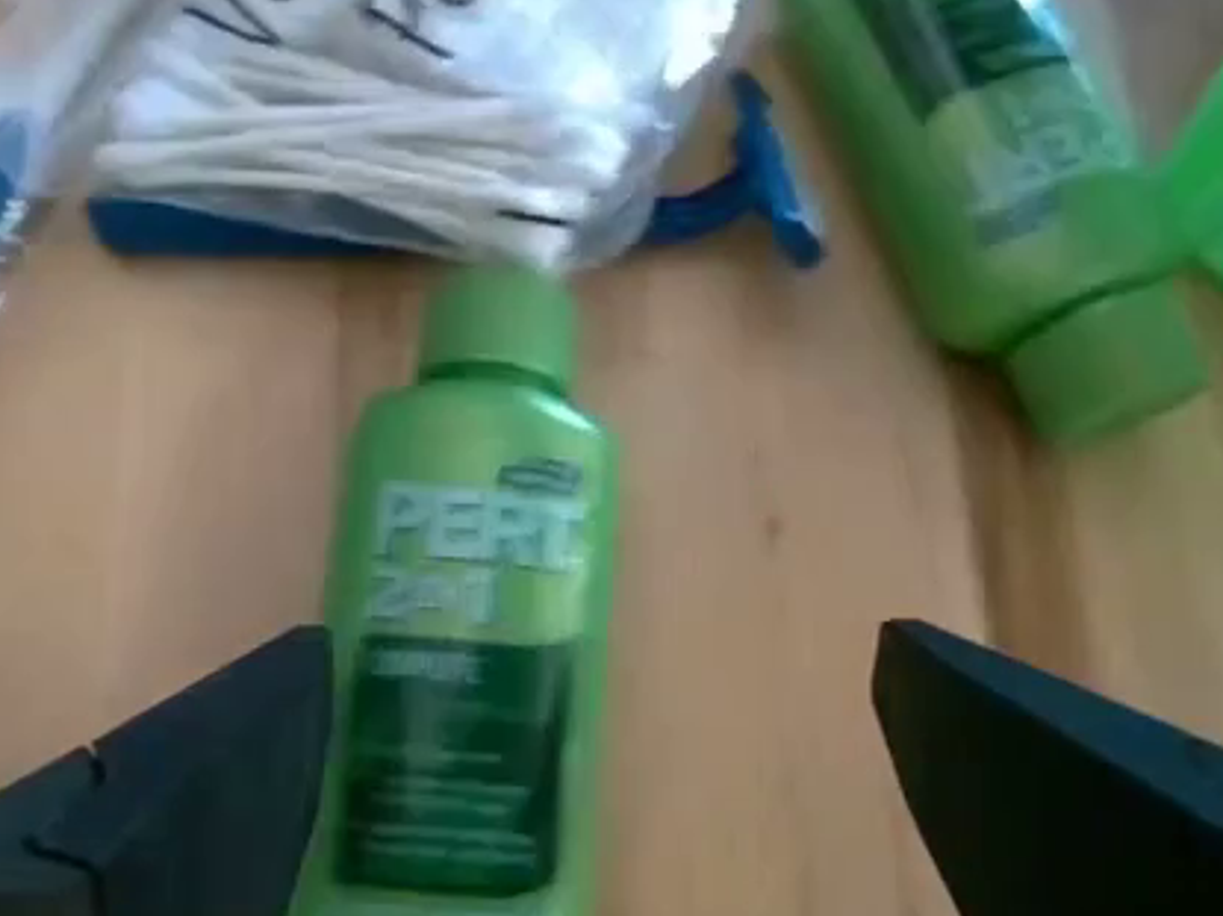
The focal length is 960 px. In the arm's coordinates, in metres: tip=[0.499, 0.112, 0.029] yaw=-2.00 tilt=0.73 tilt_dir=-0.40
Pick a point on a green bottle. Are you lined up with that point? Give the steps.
Green bottle: at (472, 687)
Spot straight below the gripper: (618, 674)
Offset right in the image ≈ -0.017 m
Offset up in the image ≈ -0.003 m
Image right, in the arm's axes = (cos(yaw), sin(yaw)) = (cos(-2.00), sin(-2.00)) = (-0.416, -0.909)
Image up, in the arm's axes = (-sin(yaw), cos(yaw)) = (0.909, -0.416)
Move = offset right × image right + offset up × image up = -0.017 × (-0.416, -0.909) + (-0.003) × (0.909, -0.416) = (0.004, 0.017) m
New position = tip + move = (0.499, 0.112) + (0.004, 0.017) = (0.503, 0.129) m
Distance to move = √(0.004² + 0.017²) = 0.017 m
Lined up (within 0.02 m)? 0.017 < 0.02, so yes
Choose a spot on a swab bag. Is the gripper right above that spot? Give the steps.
Swab bag: at (425, 80)
Spot straight below the gripper: (618, 674)
Offset right in the image ≈ -0.027 m
Offset up in the image ≈ 0.087 m
Image right, in the arm's axes = (cos(yaw), sin(yaw)) = (cos(-2.00), sin(-2.00)) = (-0.416, -0.909)
Image up, in the arm's axes = (-sin(yaw), cos(yaw)) = (0.909, -0.416)
Move = offset right × image right + offset up × image up = -0.027 × (-0.416, -0.909) + 0.087 × (0.909, -0.416) = (0.090, -0.012) m
New position = tip + move = (0.499, 0.112) + (0.090, -0.012) = (0.589, 0.100) m
Distance to move = √(0.090² + (-0.012)²) = 0.091 m
Lined up (within 0.02 m)? 0.091 ≥ 0.02, so no
